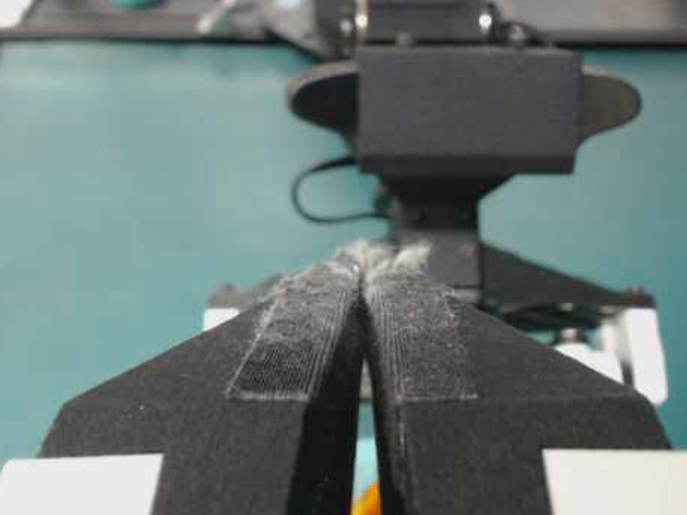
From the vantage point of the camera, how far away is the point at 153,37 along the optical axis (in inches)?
32.77

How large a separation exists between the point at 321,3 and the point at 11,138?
26.3cm

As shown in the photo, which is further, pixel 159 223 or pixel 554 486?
pixel 159 223

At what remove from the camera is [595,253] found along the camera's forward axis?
59.7cm

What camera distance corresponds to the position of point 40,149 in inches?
27.54

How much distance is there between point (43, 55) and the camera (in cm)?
81.2

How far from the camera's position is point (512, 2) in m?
0.877

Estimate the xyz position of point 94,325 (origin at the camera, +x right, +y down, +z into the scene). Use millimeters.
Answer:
(-141, 39, 553)

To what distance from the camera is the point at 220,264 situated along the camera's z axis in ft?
1.946

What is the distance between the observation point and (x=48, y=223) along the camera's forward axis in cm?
62.9

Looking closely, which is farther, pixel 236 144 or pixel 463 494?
pixel 236 144

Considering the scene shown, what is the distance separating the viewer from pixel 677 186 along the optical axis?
2.143ft

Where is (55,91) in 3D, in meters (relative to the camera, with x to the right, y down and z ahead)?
(-0.226, -0.131, 0.764)

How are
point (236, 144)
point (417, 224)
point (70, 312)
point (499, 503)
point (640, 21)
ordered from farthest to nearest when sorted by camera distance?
1. point (640, 21)
2. point (236, 144)
3. point (70, 312)
4. point (417, 224)
5. point (499, 503)

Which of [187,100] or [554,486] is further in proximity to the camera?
[187,100]

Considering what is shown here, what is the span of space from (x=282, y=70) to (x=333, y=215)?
202mm

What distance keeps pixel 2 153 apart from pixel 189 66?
17.5cm

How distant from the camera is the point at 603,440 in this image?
0.268 ft

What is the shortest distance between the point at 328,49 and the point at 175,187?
19.6cm

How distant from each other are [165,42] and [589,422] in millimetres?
793

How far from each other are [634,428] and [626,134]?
658 mm

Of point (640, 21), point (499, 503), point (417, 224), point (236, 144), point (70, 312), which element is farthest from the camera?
point (640, 21)

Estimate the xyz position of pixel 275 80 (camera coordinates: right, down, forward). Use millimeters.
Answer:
(-55, -142, 774)
